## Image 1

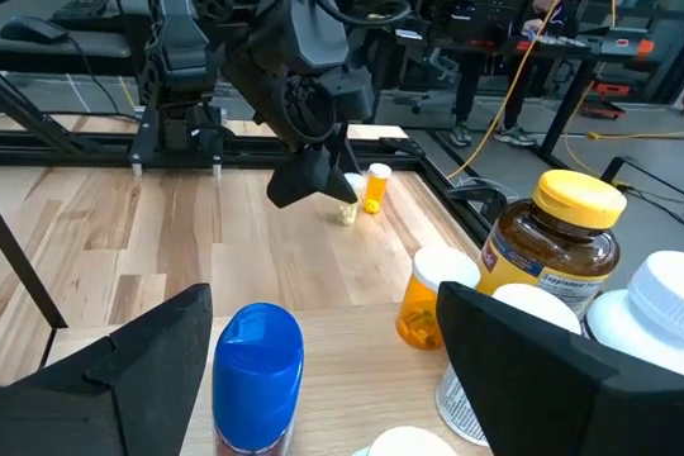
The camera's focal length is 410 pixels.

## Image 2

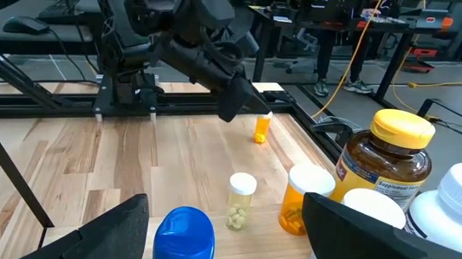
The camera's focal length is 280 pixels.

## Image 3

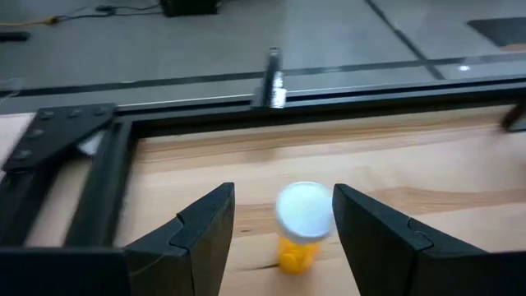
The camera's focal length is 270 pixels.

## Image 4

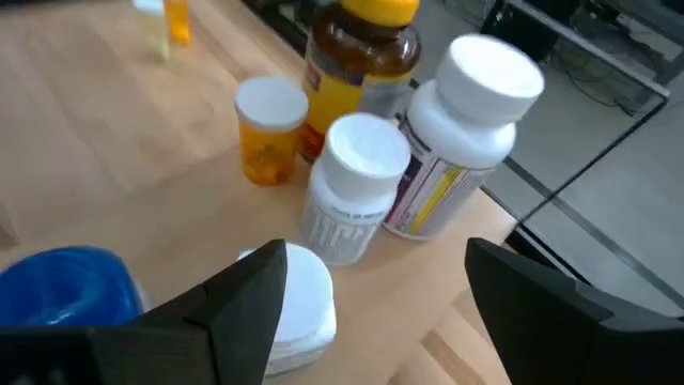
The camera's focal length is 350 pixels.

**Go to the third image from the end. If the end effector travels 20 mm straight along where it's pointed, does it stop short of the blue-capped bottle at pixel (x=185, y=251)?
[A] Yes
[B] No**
A

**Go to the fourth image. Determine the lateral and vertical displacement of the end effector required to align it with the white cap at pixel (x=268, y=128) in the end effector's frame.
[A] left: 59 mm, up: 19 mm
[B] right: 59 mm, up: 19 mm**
A

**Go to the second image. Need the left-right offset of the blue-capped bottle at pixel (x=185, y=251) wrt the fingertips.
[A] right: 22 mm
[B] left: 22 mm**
B

